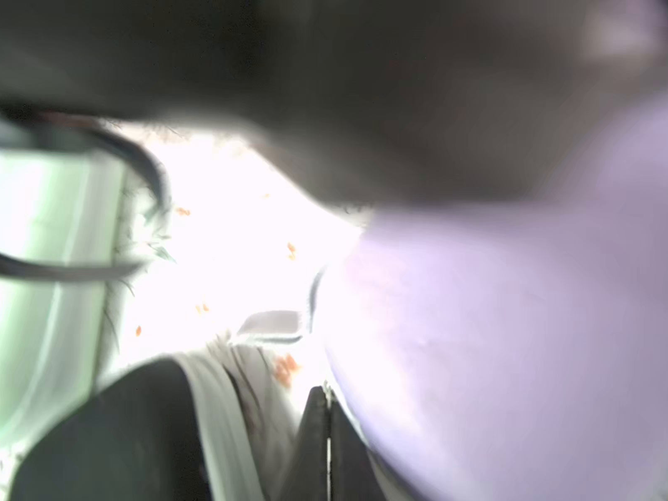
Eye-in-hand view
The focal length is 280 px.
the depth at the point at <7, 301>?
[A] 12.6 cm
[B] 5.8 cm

[A] 12.6 cm

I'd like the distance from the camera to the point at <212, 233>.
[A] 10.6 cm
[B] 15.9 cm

[B] 15.9 cm

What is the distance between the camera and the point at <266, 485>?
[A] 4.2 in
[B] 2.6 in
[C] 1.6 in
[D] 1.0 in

[A] 4.2 in

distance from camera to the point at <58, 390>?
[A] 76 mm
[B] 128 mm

[B] 128 mm

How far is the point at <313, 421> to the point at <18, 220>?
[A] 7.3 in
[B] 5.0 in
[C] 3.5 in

[A] 7.3 in

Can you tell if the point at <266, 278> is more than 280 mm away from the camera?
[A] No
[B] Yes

[A] No

